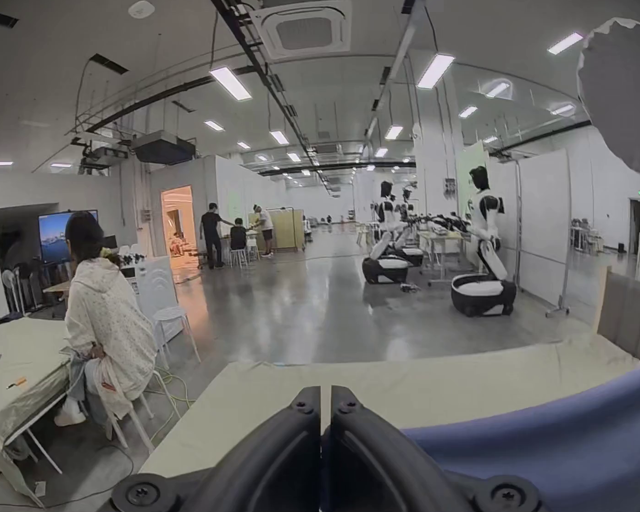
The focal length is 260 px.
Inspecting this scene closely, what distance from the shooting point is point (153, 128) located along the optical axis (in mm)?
6249

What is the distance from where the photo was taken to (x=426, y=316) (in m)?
2.587

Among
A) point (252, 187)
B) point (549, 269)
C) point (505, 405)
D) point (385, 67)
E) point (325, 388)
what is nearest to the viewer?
point (505, 405)

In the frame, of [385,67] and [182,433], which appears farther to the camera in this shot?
[385,67]

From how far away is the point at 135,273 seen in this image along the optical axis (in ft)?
6.304

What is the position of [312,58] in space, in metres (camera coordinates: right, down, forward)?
(-0.217, -5.062, 5.442)

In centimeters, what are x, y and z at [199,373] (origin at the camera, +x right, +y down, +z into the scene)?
(-95.8, 90.4, 176.9)

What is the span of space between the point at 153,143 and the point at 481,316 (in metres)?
7.201

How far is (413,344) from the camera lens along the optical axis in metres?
2.036

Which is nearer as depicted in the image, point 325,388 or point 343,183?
point 325,388

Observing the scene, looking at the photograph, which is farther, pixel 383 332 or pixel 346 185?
pixel 346 185

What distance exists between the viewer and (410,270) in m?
4.743

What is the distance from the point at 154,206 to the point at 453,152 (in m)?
8.366

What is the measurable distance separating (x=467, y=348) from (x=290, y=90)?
7.872 metres

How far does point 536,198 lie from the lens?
245.1cm

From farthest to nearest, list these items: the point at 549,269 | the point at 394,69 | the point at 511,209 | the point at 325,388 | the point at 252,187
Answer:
the point at 252,187
the point at 394,69
the point at 511,209
the point at 549,269
the point at 325,388

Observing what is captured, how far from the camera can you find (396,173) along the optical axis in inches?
308.76

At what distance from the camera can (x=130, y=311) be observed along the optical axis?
2.880 feet

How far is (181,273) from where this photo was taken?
611.8 centimetres

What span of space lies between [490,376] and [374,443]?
1.049m

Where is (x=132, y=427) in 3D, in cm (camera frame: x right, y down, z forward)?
(-111.2, 97.2, 103.4)

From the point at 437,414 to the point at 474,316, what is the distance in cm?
214.6

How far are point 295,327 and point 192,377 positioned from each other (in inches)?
47.50
